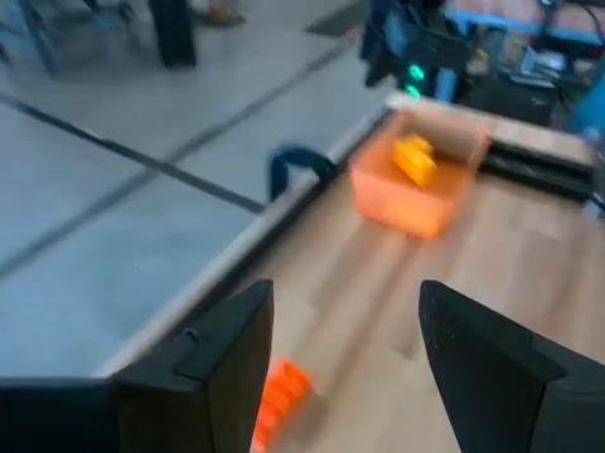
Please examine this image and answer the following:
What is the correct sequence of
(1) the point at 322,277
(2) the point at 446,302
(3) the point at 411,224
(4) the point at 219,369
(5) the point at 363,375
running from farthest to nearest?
(3) the point at 411,224, (1) the point at 322,277, (5) the point at 363,375, (2) the point at 446,302, (4) the point at 219,369

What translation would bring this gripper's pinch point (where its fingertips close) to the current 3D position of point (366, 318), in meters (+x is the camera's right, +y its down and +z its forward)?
(0.048, 0.070, 0.287)

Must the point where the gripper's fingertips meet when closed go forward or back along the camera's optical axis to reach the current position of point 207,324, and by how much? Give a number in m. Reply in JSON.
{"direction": "back", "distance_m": 0.031}

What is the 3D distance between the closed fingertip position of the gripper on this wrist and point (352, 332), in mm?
288

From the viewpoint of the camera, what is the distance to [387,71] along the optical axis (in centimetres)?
43.1

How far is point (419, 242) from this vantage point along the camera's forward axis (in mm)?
472

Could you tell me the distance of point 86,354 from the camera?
135.3 cm

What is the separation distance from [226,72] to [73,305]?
2.18 m

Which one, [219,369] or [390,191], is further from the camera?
[390,191]

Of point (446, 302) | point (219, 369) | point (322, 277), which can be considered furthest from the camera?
point (322, 277)

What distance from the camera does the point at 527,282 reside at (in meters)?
0.43

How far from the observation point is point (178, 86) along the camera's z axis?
2.93 metres

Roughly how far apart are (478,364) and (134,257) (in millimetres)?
1765

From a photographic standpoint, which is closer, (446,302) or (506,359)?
(506,359)

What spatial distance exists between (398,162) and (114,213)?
5.432ft

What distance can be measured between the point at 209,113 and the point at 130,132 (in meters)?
0.49

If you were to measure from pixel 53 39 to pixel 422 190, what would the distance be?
12.825ft

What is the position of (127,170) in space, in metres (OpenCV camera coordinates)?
(-0.907, -0.292, 2.156)

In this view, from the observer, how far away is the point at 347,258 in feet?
1.49

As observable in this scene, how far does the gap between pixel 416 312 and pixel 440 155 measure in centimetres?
28.5

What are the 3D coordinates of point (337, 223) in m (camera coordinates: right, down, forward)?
(0.043, -0.004, 0.498)

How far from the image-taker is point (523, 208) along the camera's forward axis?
1.700ft

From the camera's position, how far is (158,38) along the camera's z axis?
3.03 metres

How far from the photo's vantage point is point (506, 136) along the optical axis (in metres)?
0.64

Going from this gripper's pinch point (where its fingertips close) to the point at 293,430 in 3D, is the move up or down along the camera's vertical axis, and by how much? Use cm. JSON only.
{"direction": "down", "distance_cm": 14.1}

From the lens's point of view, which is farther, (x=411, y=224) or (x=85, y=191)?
(x=85, y=191)

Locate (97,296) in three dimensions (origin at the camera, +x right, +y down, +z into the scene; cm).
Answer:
(-76.0, 26.0, 153.5)
